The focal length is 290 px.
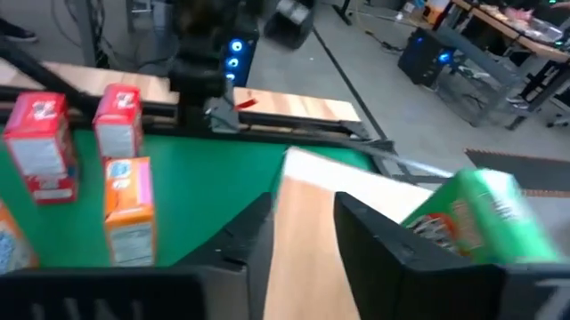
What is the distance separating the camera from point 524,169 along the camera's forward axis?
247.1 centimetres

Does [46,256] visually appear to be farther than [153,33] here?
No

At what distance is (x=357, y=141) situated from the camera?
24.97 inches

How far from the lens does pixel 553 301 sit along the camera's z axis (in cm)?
3.5

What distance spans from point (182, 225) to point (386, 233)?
0.37m

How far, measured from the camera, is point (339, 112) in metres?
0.72

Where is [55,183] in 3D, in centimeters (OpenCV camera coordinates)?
(-27.2, 3.0, 34.4)

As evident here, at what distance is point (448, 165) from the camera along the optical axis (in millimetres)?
2211

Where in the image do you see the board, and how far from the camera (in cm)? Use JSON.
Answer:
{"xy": [313, 213], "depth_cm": 28.8}

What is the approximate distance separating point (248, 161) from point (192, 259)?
0.46 m

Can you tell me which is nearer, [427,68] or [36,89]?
[36,89]

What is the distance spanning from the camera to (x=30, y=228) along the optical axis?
1.117 ft

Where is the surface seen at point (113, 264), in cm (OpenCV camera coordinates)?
(-18.7, 11.8, 31.8)

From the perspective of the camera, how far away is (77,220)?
0.36 meters

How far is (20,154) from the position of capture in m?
0.30

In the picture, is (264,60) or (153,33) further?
(264,60)

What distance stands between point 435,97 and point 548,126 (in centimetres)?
151.6

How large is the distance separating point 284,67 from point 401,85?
4.276ft
